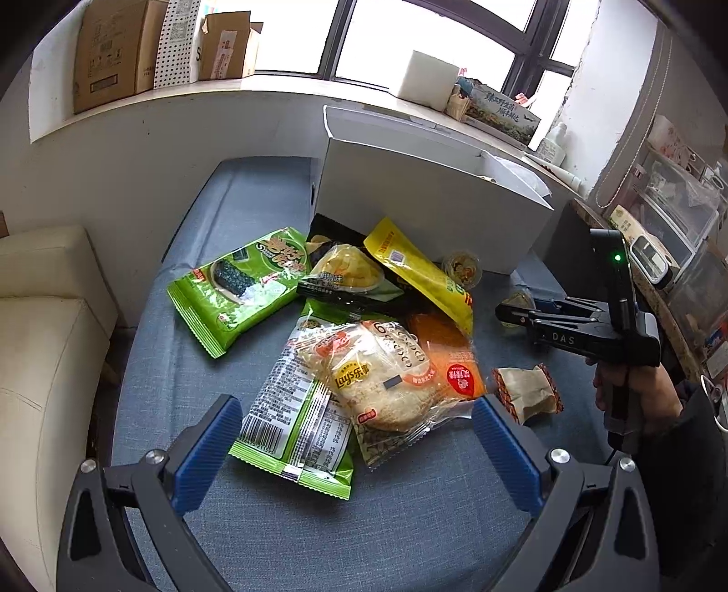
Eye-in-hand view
Operator: If you measured from the camera, would point (267, 354) or point (347, 463) be closer?
Robot: point (347, 463)
Operator: What's the range from the camera to point (366, 466) (inches)? Leave out the unit.
Robot: 6.4
Operator: Depth to point (510, 501), please. Give it in inches. Leave out the unit.
Robot: 6.3
Operator: How far apart, point to point, are point (510, 501) and point (267, 354) (inches)? Leave out the unit.
Robot: 8.9
Operator: Depth to point (515, 514), please. Give it in inches. Leave out the unit.
Robot: 6.1
